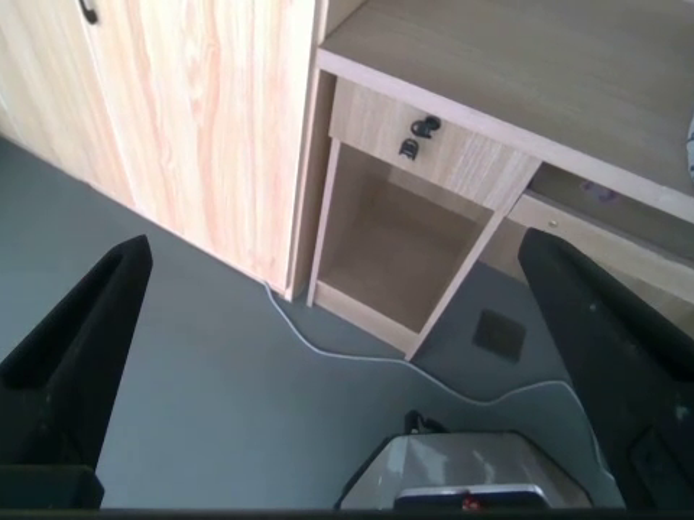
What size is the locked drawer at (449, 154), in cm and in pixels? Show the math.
True size: about 27.4 cm
Opposite edges: (334, 104), (522, 187)
Size in pixels = sqrt((522 - 334)^2 + (187 - 104)^2) = 206 px
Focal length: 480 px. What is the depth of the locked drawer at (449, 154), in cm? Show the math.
Depth = focal length * true size / size in pixels = 480 * 27.4 / 206 = 63.8 cm
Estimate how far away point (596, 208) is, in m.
0.61
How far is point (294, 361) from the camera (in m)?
1.10
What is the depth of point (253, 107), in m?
0.73
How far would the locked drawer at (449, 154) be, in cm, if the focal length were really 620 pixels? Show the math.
Depth = focal length * true size / size in pixels = 620 * 27.4 / 206 = 82.5 cm
